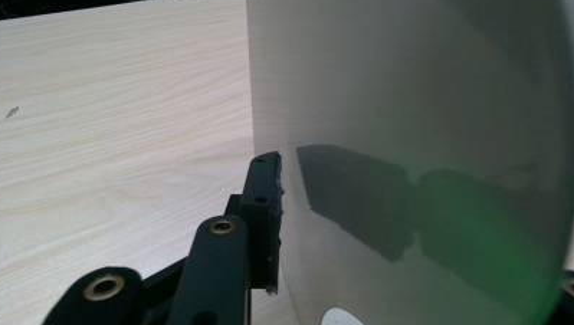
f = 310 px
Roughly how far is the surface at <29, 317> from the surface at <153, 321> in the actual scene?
The surface at <29, 317> and the surface at <153, 321> sit about 149 millimeters from each other.
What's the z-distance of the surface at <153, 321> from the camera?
From the look of it, the surface at <153, 321> is 61 millimeters from the camera.
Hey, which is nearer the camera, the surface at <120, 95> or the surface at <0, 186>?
Of the surface at <120, 95> and the surface at <0, 186>, the one in front from the camera's view is the surface at <0, 186>.
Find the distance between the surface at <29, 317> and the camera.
The distance between the camera and the surface at <29, 317> comes out to 155 millimeters.
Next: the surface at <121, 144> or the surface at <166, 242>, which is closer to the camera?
Between the surface at <121, 144> and the surface at <166, 242>, the lens is nearest to the surface at <166, 242>.
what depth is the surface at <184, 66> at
In this image, the depth of the surface at <184, 66> is roughly 326 millimeters.
